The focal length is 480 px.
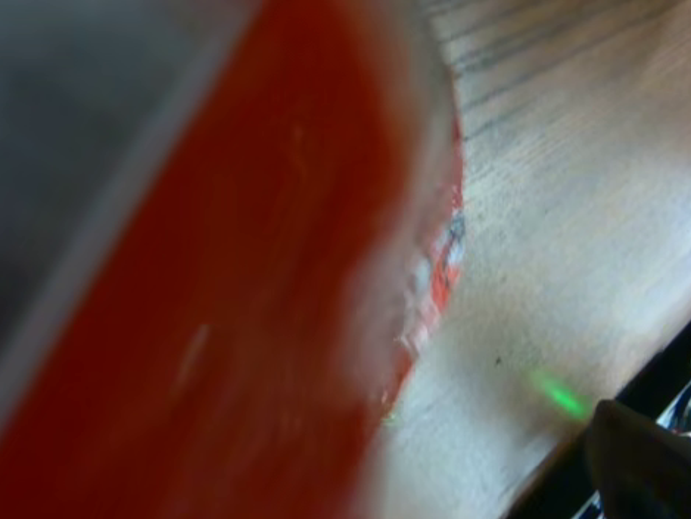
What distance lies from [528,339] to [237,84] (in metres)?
0.185

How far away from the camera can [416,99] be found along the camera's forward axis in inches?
4.84

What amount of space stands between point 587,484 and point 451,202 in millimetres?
306

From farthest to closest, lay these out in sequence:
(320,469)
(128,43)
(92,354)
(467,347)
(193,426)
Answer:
(467,347), (320,469), (193,426), (92,354), (128,43)

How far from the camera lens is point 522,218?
0.579 feet

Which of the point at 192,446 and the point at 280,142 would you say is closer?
the point at 280,142

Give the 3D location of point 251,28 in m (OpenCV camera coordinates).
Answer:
(-0.018, -0.044, 0.092)

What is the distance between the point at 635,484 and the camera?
7.9 centimetres

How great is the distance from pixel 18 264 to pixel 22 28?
3.9cm

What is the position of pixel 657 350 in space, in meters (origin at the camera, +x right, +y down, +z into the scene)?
(0.261, 0.076, 0.390)

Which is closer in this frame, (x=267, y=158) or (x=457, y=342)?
(x=267, y=158)

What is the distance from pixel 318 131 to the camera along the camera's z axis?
111 millimetres

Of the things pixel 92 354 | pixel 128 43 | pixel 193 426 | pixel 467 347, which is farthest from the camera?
pixel 467 347

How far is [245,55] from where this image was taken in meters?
0.093

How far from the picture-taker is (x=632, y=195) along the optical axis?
226 mm

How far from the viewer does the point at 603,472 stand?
8.8 cm

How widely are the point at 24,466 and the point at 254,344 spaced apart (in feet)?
0.204

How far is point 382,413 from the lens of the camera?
0.179 meters

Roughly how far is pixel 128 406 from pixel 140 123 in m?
0.066

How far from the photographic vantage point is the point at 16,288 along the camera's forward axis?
88 mm

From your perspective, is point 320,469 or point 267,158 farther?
point 320,469

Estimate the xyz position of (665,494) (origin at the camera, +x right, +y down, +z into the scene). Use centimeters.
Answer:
(4.9, 3.6, 7.2)

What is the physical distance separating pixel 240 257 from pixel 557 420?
276 mm
